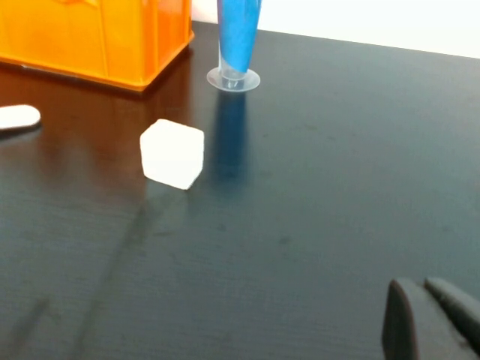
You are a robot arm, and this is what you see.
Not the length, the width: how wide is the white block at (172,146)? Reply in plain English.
The white block at (172,146): about 47 millimeters.
